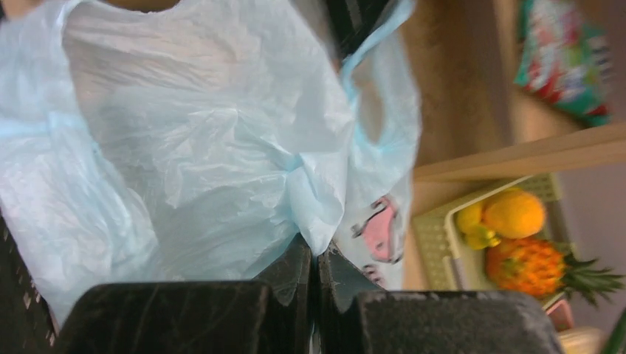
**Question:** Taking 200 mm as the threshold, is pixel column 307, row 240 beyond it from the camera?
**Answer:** nope

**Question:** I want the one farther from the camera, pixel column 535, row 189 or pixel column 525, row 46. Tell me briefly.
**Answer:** I'd go with pixel column 535, row 189.

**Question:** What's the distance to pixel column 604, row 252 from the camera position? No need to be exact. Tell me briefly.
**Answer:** Approximately 539 mm.

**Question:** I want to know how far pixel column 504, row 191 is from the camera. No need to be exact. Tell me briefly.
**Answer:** About 519 mm from the camera.

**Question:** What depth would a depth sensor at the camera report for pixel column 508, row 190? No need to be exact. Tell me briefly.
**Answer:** That's 514 mm.

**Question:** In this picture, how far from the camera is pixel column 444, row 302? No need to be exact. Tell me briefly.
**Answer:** 33 mm or so.

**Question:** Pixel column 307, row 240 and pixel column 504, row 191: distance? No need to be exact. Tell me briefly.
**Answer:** I get 504 mm.

